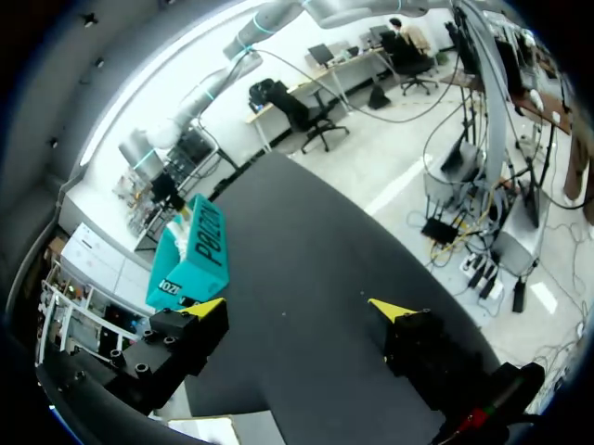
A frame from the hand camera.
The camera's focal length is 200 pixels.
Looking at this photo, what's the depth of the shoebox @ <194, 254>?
47.8 cm

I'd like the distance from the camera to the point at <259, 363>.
33.4 cm

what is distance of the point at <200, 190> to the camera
306.6 cm

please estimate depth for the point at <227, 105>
249.6 cm

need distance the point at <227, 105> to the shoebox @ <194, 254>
295.0 cm

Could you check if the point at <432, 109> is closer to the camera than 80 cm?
no

